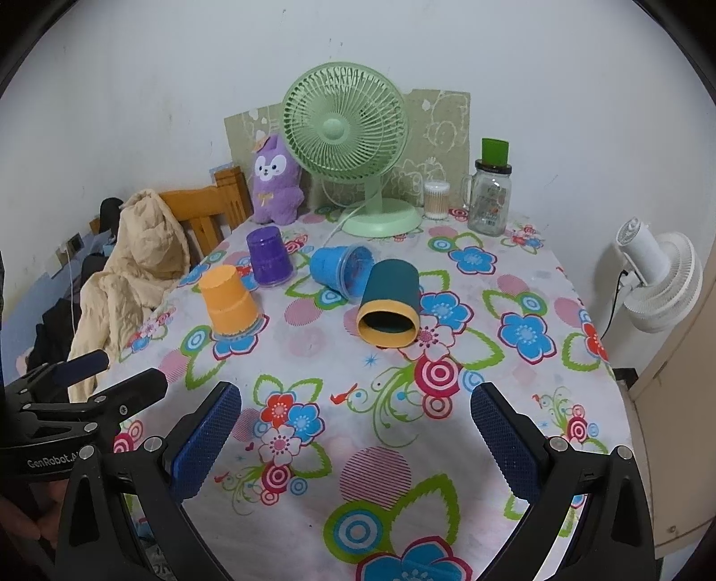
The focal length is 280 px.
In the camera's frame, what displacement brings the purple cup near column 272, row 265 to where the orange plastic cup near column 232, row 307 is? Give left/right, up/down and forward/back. left by 27 mm, down by 63 mm, back by 79 mm
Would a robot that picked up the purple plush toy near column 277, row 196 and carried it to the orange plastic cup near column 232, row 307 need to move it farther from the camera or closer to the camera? closer
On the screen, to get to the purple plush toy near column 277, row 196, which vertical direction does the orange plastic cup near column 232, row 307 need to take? up
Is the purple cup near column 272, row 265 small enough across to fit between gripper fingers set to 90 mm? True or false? true
